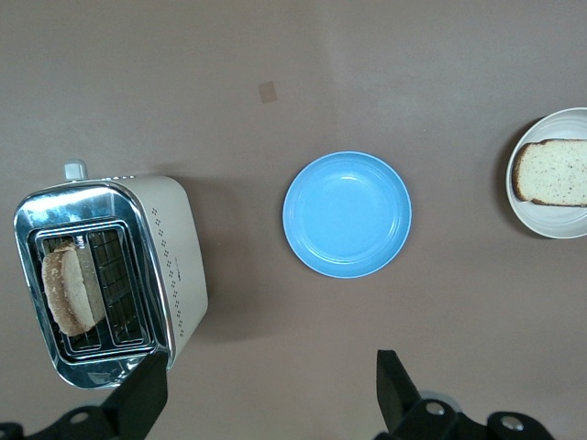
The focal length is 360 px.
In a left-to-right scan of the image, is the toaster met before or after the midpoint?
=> before
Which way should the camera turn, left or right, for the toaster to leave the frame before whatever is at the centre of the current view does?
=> right
